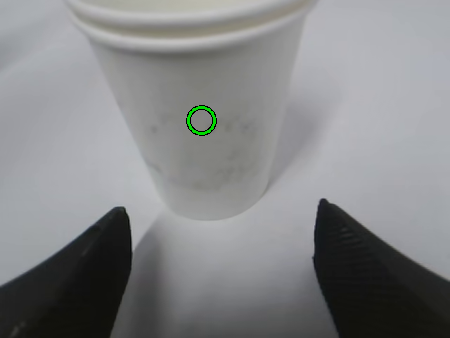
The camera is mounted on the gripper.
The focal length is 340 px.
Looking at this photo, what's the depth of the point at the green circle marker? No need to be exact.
about 4 inches
